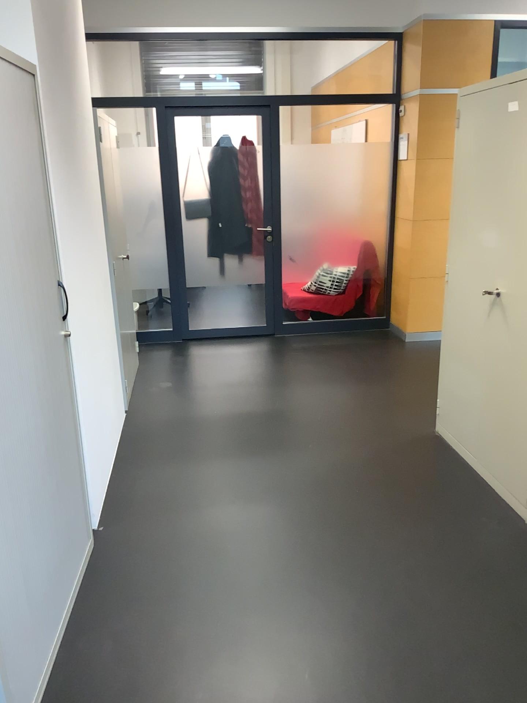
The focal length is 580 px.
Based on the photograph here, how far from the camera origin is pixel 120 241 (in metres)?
4.04

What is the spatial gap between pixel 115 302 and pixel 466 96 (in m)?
2.28

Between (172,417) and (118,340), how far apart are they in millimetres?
609

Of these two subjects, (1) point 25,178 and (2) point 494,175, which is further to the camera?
(2) point 494,175

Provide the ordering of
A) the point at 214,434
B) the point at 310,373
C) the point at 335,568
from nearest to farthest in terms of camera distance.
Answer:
the point at 335,568 → the point at 214,434 → the point at 310,373

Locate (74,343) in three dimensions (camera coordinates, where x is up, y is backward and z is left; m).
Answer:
(0.00, -2.29, 0.74)

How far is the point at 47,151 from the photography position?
2113mm

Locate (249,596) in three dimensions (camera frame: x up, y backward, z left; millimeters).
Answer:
(-942, -2180, 47)

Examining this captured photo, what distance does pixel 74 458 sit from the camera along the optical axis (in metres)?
2.19

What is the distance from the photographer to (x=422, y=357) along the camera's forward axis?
477cm

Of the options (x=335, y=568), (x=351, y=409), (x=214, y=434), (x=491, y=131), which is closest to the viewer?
(x=335, y=568)

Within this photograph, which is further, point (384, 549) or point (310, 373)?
point (310, 373)

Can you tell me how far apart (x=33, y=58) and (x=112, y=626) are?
193 centimetres

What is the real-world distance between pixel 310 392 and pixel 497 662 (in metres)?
2.42

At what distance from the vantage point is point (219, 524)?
2639 mm

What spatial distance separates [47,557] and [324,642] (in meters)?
0.96

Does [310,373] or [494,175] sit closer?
[494,175]

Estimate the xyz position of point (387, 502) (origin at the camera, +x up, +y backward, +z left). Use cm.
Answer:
(-75, -276, -59)

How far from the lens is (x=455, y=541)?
2.46 meters

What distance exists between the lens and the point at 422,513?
8.73 feet

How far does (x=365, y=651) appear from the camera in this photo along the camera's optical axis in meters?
1.92

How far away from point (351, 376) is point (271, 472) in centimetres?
155

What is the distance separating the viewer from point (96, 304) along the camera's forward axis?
3.06 metres
